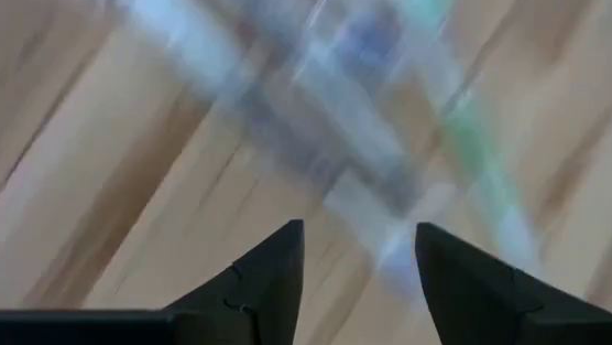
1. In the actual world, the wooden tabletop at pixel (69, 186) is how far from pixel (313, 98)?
103 millimetres
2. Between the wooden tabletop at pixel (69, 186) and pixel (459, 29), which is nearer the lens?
the wooden tabletop at pixel (69, 186)
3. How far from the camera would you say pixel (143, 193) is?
146 millimetres
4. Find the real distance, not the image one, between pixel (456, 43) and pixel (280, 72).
93 millimetres
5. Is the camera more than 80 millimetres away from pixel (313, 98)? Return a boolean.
true
